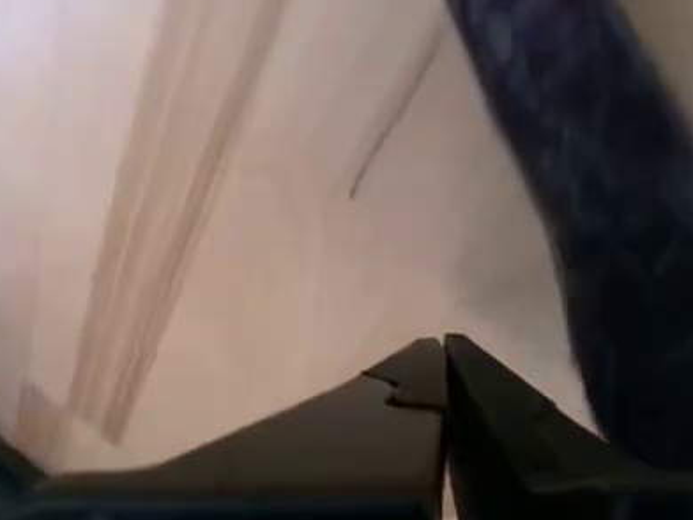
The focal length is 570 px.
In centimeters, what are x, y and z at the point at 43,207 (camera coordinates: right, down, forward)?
(-8.3, -1.4, 16.2)

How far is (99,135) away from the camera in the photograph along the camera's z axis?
136 millimetres

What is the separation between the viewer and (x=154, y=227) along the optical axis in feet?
0.468

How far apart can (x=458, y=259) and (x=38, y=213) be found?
0.122 m

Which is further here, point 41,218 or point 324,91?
point 41,218

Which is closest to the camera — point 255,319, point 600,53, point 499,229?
point 600,53

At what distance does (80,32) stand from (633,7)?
4.24 inches

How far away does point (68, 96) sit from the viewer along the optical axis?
135mm

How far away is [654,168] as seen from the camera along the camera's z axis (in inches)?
3.20

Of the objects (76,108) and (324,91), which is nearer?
(324,91)

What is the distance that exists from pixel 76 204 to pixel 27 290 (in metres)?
0.052

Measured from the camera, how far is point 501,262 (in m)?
0.102

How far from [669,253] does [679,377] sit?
0.024 m

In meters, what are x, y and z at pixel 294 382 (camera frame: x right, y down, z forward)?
(-0.013, 0.032, 0.147)

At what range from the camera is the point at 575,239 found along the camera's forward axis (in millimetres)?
92

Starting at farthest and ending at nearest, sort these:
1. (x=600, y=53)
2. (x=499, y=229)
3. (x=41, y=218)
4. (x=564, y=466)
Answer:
(x=41, y=218) → (x=499, y=229) → (x=600, y=53) → (x=564, y=466)

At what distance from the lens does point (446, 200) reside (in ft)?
0.331

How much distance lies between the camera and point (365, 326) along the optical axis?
126mm

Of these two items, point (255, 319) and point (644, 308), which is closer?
point (644, 308)

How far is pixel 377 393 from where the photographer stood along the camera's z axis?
0.236 ft

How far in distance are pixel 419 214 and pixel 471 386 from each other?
37mm

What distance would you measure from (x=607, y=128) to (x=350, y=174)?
0.045 meters

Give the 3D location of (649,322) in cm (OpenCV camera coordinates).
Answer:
(5.1, 1.1, 9.2)
